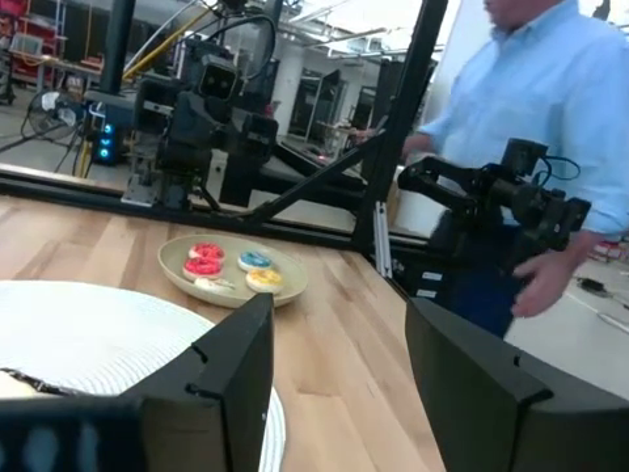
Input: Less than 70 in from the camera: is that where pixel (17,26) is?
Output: no
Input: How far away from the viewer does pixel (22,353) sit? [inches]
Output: approx. 11 in
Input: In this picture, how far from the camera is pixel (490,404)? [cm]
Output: approx. 7 cm
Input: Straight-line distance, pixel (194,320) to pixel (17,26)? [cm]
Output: approx. 372 cm
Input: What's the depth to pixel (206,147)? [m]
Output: approx. 0.53 m
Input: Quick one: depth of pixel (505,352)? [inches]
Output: approx. 3 in
